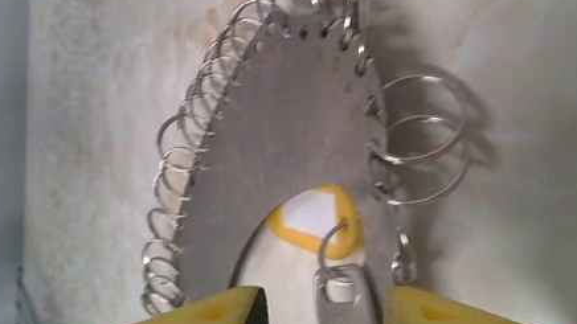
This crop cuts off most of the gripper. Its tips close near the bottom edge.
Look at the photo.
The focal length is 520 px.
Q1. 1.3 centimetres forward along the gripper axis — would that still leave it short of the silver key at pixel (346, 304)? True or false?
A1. true

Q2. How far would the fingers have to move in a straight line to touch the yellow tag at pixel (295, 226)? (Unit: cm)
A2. around 6.6 centimetres

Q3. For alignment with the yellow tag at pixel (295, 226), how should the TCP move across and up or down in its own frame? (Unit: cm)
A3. left by 0.8 centimetres, then down by 2.7 centimetres

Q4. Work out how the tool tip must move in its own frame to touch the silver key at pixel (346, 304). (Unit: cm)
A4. right by 0.6 centimetres, then down by 2.7 centimetres, then forward by 2.8 centimetres

